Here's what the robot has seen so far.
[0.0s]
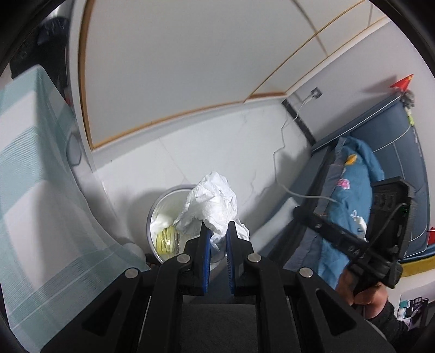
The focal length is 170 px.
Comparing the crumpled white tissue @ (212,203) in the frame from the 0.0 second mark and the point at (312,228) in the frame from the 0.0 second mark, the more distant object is the point at (312,228) in the frame from the 0.0 second mark.
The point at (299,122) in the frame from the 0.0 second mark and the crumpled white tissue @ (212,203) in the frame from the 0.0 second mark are 152.8 centimetres apart.
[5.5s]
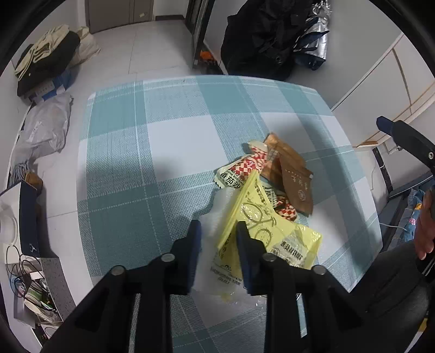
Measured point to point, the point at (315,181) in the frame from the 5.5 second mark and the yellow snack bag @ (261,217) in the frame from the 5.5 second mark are 11.6 centimetres apart.
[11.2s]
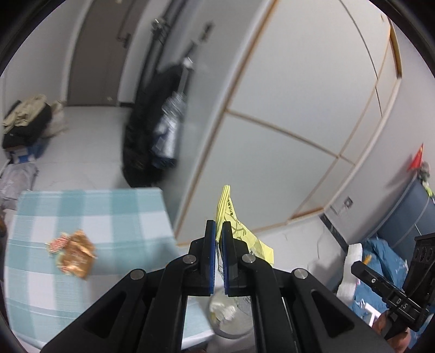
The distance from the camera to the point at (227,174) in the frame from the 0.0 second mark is 73.5 centimetres.
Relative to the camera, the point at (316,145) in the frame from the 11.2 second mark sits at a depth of 55.2 centimetres.
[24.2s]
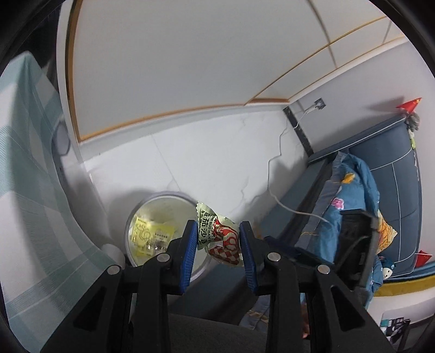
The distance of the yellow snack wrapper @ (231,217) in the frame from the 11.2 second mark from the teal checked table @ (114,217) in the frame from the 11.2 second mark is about 30.2 centimetres.
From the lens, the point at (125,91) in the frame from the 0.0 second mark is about 28.4 centimetres away.
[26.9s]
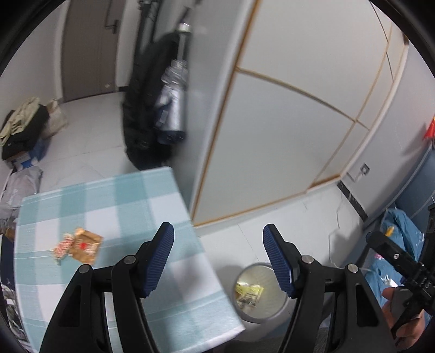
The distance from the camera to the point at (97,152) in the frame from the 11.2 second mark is 103.6 centimetres.
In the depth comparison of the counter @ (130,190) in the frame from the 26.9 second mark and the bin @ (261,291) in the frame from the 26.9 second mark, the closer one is the counter.
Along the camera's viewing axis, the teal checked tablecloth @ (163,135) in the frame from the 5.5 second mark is 15.8 centimetres out.
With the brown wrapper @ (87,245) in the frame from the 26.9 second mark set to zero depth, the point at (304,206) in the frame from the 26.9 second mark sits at 83.0 centimetres.
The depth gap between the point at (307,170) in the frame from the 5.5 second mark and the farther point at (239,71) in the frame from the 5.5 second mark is 20.8 centimetres.
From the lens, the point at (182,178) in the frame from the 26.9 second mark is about 51.0 centimetres away.
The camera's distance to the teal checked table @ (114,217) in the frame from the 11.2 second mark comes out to 31.7 centimetres.
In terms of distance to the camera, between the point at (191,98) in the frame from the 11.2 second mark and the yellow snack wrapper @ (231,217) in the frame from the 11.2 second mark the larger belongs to the point at (191,98) in the frame from the 11.2 second mark.
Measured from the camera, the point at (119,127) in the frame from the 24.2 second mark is 40.5 centimetres away.
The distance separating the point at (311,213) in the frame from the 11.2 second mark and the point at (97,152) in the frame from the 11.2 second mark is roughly 181.3 centimetres.
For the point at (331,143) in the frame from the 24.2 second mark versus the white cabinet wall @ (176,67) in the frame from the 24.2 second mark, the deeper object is the point at (331,143) in the frame from the 24.2 second mark.
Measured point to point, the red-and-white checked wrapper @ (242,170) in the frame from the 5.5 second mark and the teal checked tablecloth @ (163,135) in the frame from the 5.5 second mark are 8.5 centimetres apart.
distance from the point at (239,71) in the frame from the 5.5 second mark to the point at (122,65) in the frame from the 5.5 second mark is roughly 86.9 centimetres
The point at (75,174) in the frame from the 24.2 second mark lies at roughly 39.5 centimetres from the camera.
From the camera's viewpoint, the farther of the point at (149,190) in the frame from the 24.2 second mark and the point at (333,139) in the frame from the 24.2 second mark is the point at (333,139) in the frame from the 24.2 second mark.
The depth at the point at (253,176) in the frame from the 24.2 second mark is 83.6 centimetres.
